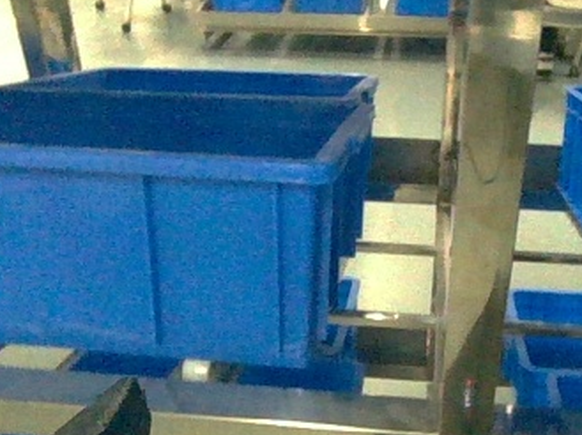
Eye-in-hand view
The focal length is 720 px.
* **TCP lateral offset to the rack post located at <487, 246>:** right by 0.053 metres
